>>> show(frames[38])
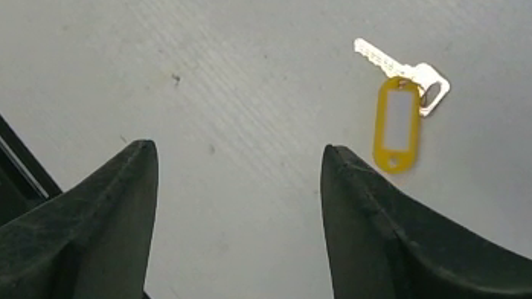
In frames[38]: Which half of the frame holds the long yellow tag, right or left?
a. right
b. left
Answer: a
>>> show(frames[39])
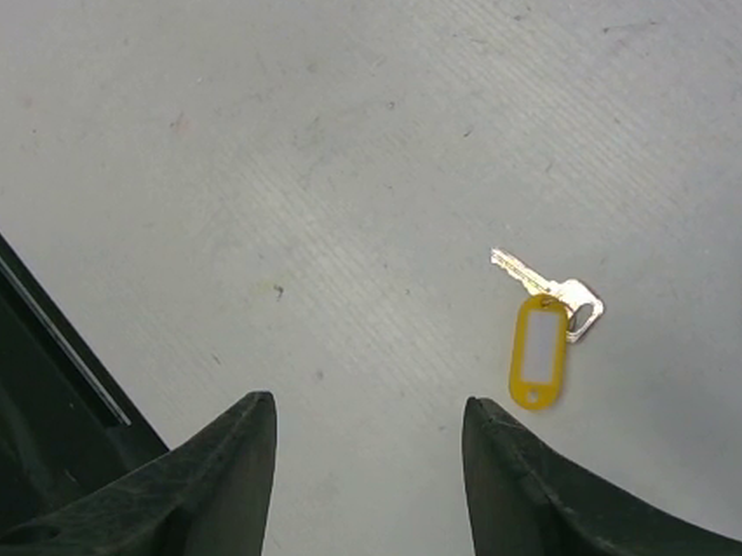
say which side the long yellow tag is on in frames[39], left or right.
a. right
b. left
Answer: a
